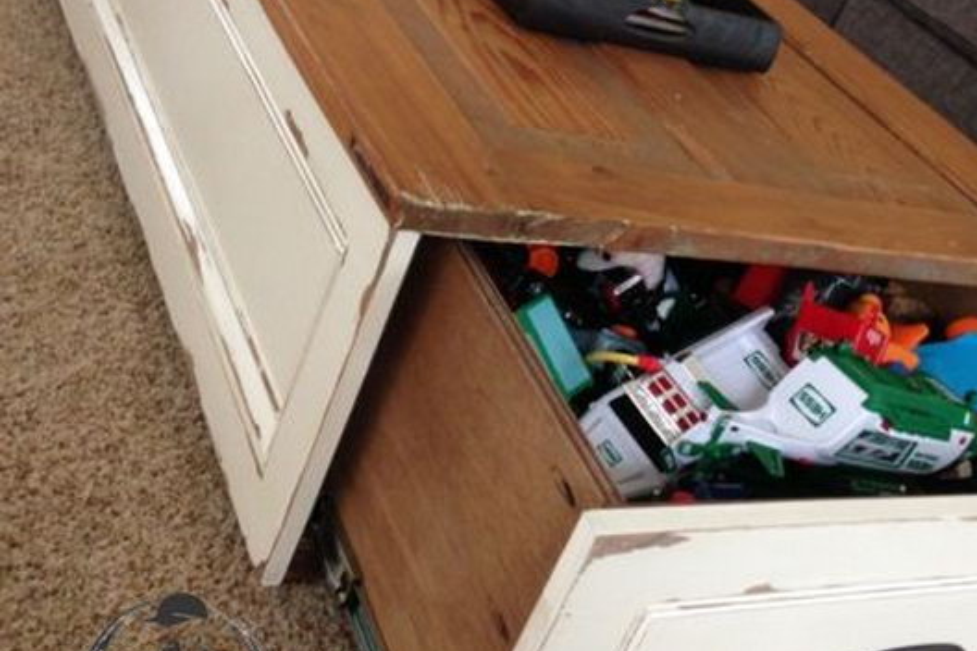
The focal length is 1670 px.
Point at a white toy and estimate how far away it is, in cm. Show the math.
Position in the image: (837, 420)
Opposite edges: (667, 446), (974, 417)
Apparent size = √((974 - 667)² + (446 - 417)²) = 308 px
Actual size ≈ 28.6 cm
Distance = focal length · actual size / apparent size = 1670 · 28.6 / 308 = 155.1 cm
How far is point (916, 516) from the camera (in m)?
1.391
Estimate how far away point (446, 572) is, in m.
1.470
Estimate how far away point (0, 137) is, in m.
2.008
